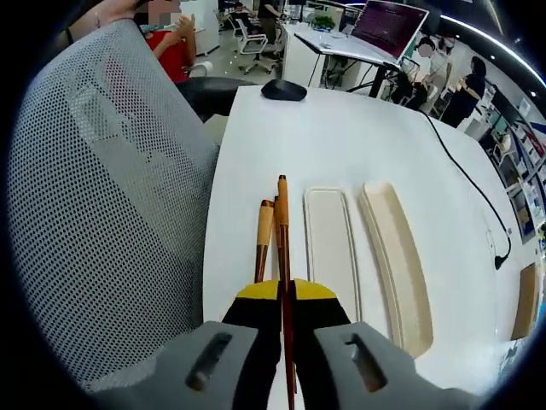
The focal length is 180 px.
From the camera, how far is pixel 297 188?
0.233 metres

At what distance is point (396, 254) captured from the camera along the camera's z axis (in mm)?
186

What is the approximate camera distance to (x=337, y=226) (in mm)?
208

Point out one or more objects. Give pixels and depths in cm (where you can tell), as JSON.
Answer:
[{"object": "white table", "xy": [358, 137], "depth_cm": 30.4}, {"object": "dark chopstick", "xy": [282, 256]}, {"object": "cutlery case", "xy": [331, 243], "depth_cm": 19.6}]

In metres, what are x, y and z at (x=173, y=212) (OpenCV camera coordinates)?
(-0.120, 0.014, 0.174)

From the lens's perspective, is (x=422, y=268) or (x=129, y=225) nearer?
(x=129, y=225)

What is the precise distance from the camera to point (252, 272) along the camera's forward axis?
0.176 m

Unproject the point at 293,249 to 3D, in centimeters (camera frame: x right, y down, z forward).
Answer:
(1.3, 5.4, 19.1)

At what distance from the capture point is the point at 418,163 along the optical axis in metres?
0.289

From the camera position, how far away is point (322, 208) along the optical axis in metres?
0.219

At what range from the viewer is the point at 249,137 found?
0.280m

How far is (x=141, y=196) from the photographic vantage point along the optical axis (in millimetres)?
131

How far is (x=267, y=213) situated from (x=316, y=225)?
0.059 metres

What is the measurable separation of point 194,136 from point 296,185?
0.157 metres

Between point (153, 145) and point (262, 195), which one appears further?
point (262, 195)

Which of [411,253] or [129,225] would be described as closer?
[129,225]

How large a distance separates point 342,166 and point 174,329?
12.06 inches

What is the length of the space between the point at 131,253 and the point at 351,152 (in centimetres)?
32.2
